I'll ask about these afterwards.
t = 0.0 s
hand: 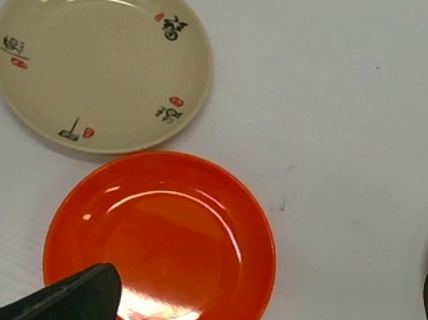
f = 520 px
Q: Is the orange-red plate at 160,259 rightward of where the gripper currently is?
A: Nope.
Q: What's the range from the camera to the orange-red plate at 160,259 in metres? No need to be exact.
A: Roughly 0.36 meters.
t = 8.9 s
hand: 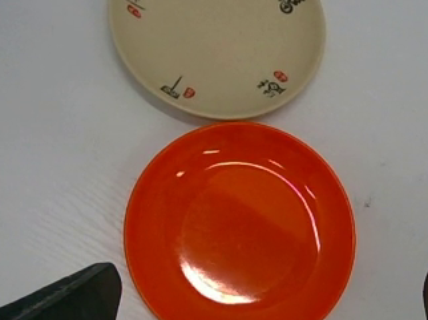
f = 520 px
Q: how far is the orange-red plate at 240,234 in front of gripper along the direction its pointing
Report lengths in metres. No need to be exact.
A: Roughly 0.13 meters.
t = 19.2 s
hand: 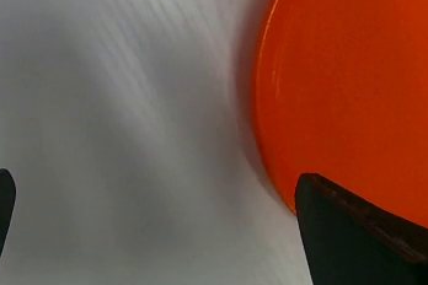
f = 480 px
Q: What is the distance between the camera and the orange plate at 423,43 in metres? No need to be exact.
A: Roughly 0.19 meters.
